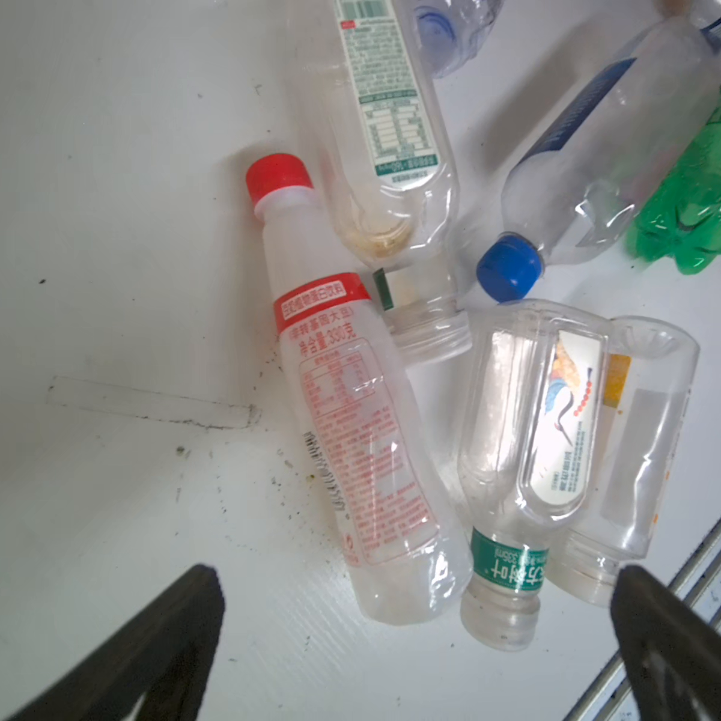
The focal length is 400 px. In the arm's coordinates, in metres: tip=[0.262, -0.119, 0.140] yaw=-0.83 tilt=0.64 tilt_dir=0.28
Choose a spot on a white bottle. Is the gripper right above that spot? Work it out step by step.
White bottle: pixel (402, 534)
Spot straight below the gripper: (362, 508)
Gap right in the image ~ 0.015 m
Gap up in the image ~ -0.010 m
Image right, in the arm's axes = (cos(yaw), sin(yaw)) = (cos(-0.83), sin(-0.83)) = (0.675, -0.738)
Image up, in the arm's axes = (-sin(yaw), cos(yaw)) = (0.738, 0.675)
Move = gap right * image right + gap up * image up = 0.015 * (0.675, -0.738) + (-0.010) * (0.738, 0.675) = (0.003, -0.018) m
Target = tip + move = (0.262, -0.119) + (0.003, -0.018) = (0.265, -0.137) m
Length of the move = sqrt(0.003**2 + (-0.018)**2) = 0.018 m
Lined up (within 0.02 m)? 0.018 < 0.02, so yes
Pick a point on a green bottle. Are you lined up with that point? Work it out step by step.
Green bottle: pixel (690, 223)
Spot straight below the gripper: (362, 508)
Gap right in the image ~ 0.198 m
Gap up in the image ~ 0.140 m
Image right, in the arm's axes = (cos(yaw), sin(yaw)) = (cos(-0.83), sin(-0.83)) = (0.675, -0.738)
Image up, in the arm's axes = (-sin(yaw), cos(yaw)) = (0.738, 0.675)
Move = gap right * image right + gap up * image up = 0.198 * (0.675, -0.738) + 0.140 * (0.738, 0.675) = (0.237, -0.052) m
Target = tip + move = (0.262, -0.119) + (0.237, -0.052) = (0.499, -0.171) m
Length of the move = sqrt(0.237**2 + (-0.052)**2) = 0.243 m
Lined up (within 0.02 m)? 0.243 >= 0.02, so no
